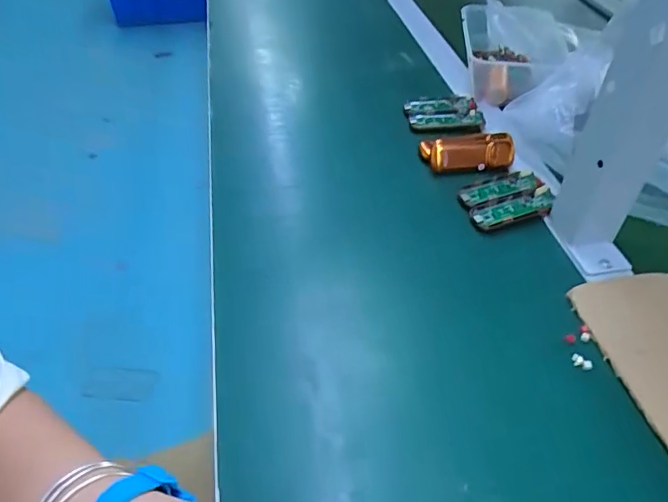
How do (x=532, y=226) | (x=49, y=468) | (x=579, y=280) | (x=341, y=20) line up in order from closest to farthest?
(x=49, y=468), (x=579, y=280), (x=532, y=226), (x=341, y=20)

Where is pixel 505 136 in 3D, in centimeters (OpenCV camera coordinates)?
(17.1, -11.4, 50.0)

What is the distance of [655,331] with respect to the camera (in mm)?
378

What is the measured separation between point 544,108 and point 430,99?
0.415 feet

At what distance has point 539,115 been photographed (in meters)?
0.510

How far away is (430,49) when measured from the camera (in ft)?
3.883

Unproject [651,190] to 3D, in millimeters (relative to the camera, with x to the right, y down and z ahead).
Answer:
(289, -55, 457)

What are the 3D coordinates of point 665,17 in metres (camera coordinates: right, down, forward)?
(0.203, -0.142, 0.306)

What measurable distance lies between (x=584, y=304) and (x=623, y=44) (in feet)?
0.614

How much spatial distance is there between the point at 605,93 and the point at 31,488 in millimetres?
432

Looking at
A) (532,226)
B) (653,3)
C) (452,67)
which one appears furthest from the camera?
(452,67)

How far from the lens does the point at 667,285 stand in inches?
14.98

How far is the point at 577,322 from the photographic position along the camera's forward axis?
14.79 inches

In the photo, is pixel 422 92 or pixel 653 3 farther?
pixel 422 92

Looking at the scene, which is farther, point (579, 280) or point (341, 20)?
point (341, 20)

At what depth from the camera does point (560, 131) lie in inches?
18.54

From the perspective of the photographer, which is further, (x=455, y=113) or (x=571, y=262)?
(x=455, y=113)

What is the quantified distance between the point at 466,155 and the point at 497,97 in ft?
0.405

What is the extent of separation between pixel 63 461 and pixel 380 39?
94.3 cm

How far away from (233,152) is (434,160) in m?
0.319

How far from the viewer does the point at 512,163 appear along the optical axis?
499 mm

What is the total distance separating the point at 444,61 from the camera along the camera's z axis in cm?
119.2

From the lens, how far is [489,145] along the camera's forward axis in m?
0.492
